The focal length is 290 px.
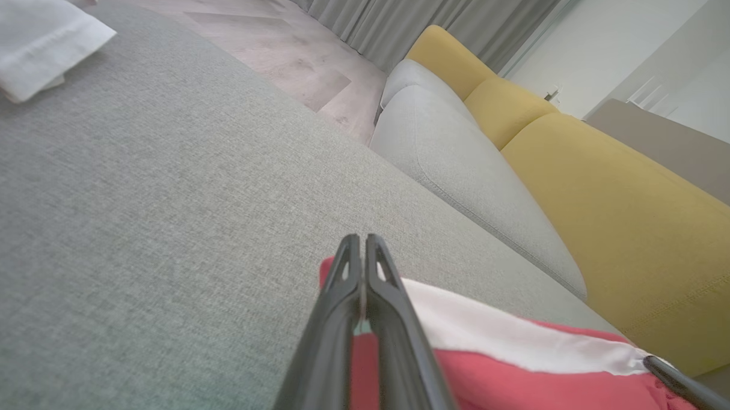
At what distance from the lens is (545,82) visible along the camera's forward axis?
87.93 inches

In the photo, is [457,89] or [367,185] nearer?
[367,185]

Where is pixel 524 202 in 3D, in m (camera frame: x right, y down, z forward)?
(0.419, -0.006, 0.775)

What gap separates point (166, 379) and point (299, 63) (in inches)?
74.19

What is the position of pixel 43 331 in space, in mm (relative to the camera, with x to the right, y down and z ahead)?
(-99, 39, 82)

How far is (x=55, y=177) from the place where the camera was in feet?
0.374

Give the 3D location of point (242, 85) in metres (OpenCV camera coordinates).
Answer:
(-0.113, -0.110, 0.274)

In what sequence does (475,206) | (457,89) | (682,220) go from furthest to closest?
(457,89), (682,220), (475,206)

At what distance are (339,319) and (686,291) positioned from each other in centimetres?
84.2

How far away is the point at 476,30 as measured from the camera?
3.121 meters

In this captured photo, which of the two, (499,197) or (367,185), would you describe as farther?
(499,197)

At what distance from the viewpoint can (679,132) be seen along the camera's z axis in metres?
1.098

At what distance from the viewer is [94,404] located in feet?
0.254

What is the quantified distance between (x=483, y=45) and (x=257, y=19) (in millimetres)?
2381

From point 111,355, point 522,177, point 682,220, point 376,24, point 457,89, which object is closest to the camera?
point 111,355

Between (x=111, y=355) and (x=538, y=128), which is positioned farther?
(x=538, y=128)

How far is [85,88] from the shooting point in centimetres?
15.7

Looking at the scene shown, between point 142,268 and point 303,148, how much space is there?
15.9cm

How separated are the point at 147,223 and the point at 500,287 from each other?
0.271 m

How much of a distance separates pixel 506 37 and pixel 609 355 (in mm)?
3690

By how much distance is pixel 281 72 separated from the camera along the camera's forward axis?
4.792 ft

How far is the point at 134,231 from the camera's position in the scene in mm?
118

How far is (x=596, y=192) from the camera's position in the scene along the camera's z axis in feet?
2.921
